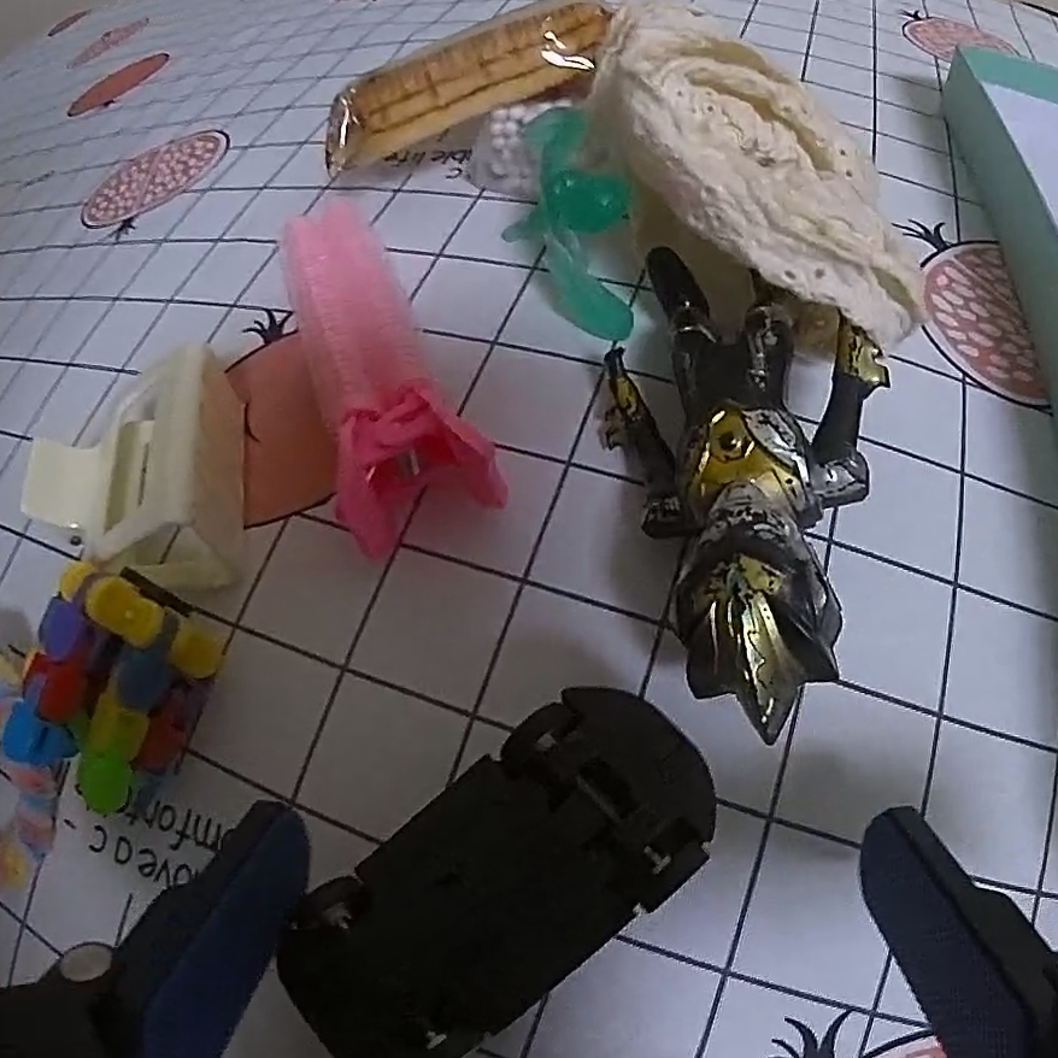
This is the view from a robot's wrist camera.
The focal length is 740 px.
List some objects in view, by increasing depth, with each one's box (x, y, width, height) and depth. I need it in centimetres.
black gold action figure: [604, 247, 283, 496]; 11.0 cm
colorful block toy: [0, 562, 223, 253]; 11.4 cm
cream plastic toy chair: [22, 343, 221, 247]; 12.5 cm
pink hair clip: [282, 200, 225, 359]; 13.9 cm
green plastic toy: [504, 107, 129, 236]; 15.0 cm

